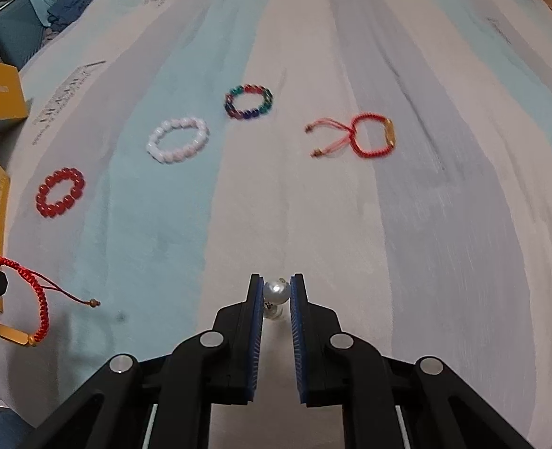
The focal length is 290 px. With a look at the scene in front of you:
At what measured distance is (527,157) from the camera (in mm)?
255

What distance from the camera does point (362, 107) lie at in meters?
0.307

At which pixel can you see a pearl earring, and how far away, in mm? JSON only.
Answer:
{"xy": [275, 291], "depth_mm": 125}

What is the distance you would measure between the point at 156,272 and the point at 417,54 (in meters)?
0.485

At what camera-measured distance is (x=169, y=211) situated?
0.838 ft

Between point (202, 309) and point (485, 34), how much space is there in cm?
79.5

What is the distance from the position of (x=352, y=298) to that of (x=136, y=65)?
507mm

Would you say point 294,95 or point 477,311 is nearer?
point 477,311

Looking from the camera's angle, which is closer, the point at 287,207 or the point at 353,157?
the point at 287,207

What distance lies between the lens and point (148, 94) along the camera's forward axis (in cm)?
36.2

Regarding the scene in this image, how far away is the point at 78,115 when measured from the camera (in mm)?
359

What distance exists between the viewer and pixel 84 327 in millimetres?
206

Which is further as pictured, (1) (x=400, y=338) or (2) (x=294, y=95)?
(2) (x=294, y=95)

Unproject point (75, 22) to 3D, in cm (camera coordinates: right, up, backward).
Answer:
(-75.9, 73.9, -69.3)

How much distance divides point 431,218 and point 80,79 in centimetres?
63.8

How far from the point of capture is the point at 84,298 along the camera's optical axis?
0.219 m

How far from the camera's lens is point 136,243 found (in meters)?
0.243

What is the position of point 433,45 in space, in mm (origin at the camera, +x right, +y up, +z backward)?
(287, 322, -399)
